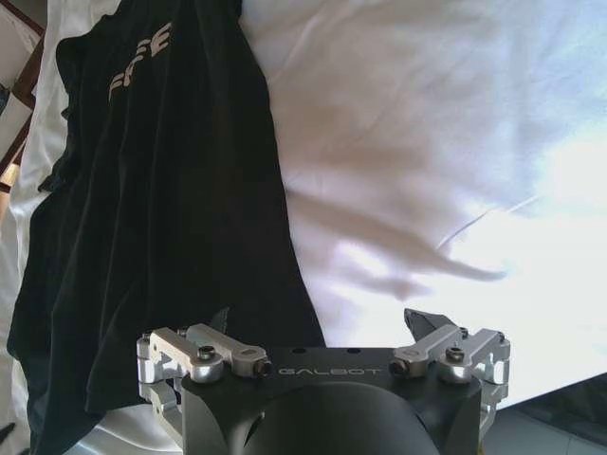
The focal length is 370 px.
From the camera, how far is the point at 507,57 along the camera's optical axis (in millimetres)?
201

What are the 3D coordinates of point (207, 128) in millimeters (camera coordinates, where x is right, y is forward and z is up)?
(-84, 338, 93)

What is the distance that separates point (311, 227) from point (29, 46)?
11.196 ft

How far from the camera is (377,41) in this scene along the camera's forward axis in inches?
9.83

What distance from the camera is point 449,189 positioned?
21.6 centimetres

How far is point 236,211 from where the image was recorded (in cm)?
28.7

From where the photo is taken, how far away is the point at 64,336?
0.370 m

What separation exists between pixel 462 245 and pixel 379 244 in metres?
0.049

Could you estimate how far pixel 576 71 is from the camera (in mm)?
186

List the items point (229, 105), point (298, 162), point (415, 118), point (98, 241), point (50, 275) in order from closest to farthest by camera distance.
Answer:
point (415, 118) < point (298, 162) < point (229, 105) < point (98, 241) < point (50, 275)

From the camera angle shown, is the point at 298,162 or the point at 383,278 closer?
the point at 383,278

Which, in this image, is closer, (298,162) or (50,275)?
(298,162)

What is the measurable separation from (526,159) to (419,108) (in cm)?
6.6

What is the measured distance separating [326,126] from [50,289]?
0.408 m

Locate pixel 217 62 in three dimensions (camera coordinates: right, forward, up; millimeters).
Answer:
(-76, 346, 158)

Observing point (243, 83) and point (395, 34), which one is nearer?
point (395, 34)

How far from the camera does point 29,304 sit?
453mm

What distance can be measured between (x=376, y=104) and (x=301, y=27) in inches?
4.65

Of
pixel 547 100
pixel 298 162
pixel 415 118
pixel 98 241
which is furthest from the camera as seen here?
pixel 98 241

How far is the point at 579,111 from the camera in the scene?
0.613 ft

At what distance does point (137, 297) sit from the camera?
0.318 metres

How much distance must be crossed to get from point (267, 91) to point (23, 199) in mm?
621

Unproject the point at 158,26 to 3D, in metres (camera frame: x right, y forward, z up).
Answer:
(-0.190, 0.501, 0.278)
